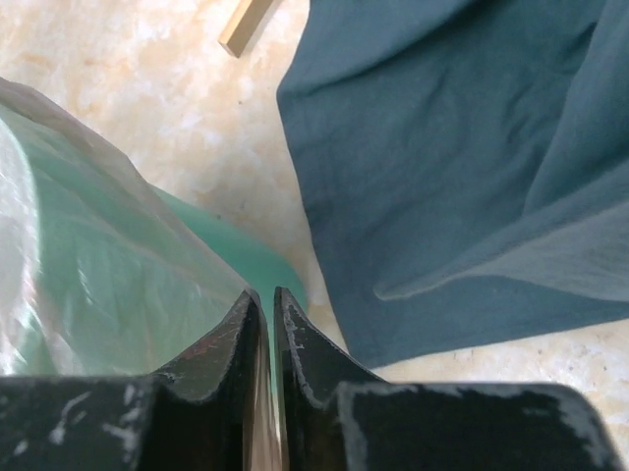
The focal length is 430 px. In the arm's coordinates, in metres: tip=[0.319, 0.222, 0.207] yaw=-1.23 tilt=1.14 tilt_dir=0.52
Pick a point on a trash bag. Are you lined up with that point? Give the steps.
Trash bag: pixel (39, 274)
Going straight down, the gripper lands at: (361, 321)
Gap right in the image ≈ -0.056 m
Gap up in the image ≈ 0.004 m
Image right, in the arm's axes = (cos(yaw), sin(yaw)) = (cos(-1.23), sin(-1.23)) = (0.334, -0.942)
Image up, in the arm's axes = (-sin(yaw), cos(yaw)) = (0.942, 0.334)
Move = gap right × image right + gap up × image up = -0.056 × (0.334, -0.942) + 0.004 × (0.942, 0.334) = (-0.015, 0.054) m
New position = tip + move = (0.319, 0.222) + (-0.015, 0.054) = (0.304, 0.276) m
Distance to move = √((-0.015)² + 0.054²) = 0.056 m
Lined up (within 0.02 m)? 0.056 ≥ 0.02, so no
